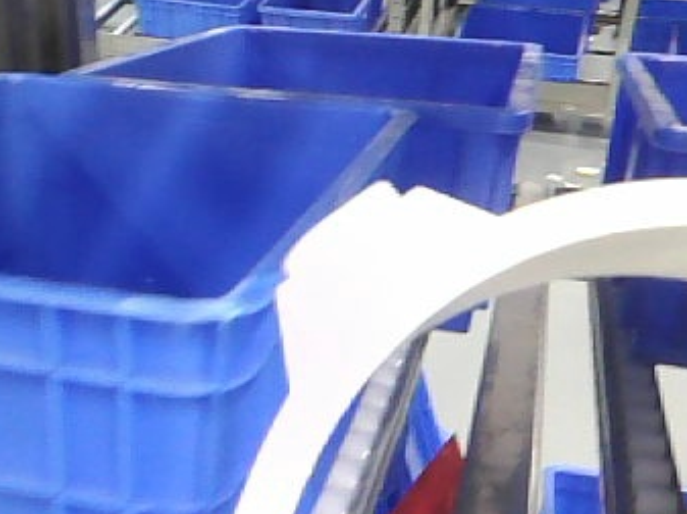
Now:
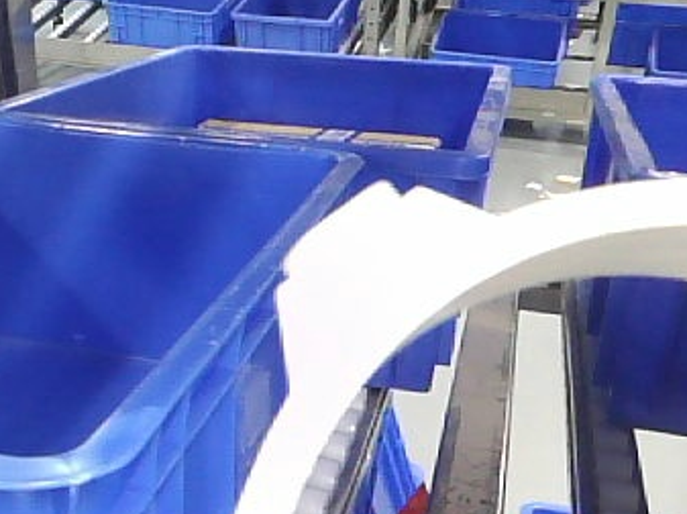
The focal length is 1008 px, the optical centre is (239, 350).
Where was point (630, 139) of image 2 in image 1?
[656, 102]
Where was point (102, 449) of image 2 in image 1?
[245, 295]
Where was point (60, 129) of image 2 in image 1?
[136, 89]
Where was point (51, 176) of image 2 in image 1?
[128, 133]
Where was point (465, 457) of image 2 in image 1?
[506, 380]
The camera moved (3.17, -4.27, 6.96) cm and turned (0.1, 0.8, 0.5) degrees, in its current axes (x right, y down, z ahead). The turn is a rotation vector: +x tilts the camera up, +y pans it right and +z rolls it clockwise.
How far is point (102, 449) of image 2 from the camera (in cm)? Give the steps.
Match in image 1: (245, 295)
Lens distortion: small
With the camera's turn undone = (245, 295) rotated by (-0.1, -0.8, -0.5) degrees = (230, 297)
Disparity in y = 297 - 449 = -152 px
Pixels from centre = 297 - 350 = -53 px
Depth = (focal length * move down - pixels from centre * move ahead) / disparity = (1008 * (-4.27) - (-53) * 6.96) / (-152) = (-4304.16 - (-368.88)) / (-152) = -3935.28 / (-152) = 25.9 cm
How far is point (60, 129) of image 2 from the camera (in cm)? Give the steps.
Match in image 1: (136, 89)
Lens distortion: small
With the camera's turn undone = (136, 89) rotated by (-0.1, -0.8, -0.5) degrees = (120, 91)
Disparity in x = 120 - 60 = 60 px
Pixels from centre = 120 - 239 = -119 px
Depth = (focal length * move right - pixels from centre * move ahead) / disparity = (1008 * 3.17 - (-119) * 6.96) / 60 = (3195.36 - (-828.24)) / 60 = 4023.6 / 60 = 67.1 cm
